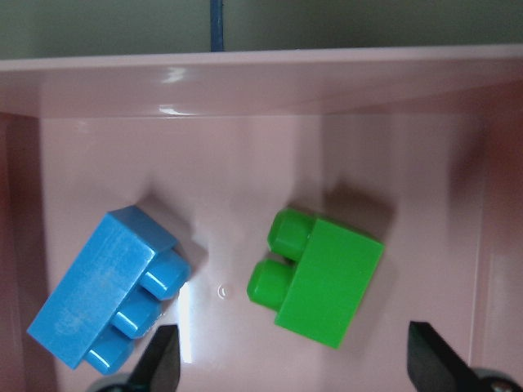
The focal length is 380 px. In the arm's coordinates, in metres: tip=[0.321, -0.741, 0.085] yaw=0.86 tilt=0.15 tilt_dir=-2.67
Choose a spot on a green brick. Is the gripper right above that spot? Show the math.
Green brick: at (323, 278)
Where the gripper would land: (297, 302)
Error right in the image ≈ 0.014 m
Error up in the image ≈ 0.015 m
Image right, in the arm's axes = (cos(yaw), sin(yaw)) = (cos(0.86), sin(0.86)) = (0.652, 0.758)
Image up, in the arm's axes = (-sin(yaw), cos(yaw)) = (-0.758, 0.652)
Move = error right × image right + error up × image up = 0.014 × (0.652, 0.758) + 0.015 × (-0.758, 0.652) = (-0.002, 0.020) m
New position = tip + move = (0.321, -0.741) + (-0.002, 0.020) = (0.319, -0.721) m
Length of the move = √((-0.002)² + 0.020²) = 0.02010 m
Lined up (within 0.02 m)? 0.02010 ≥ 0.02, so no
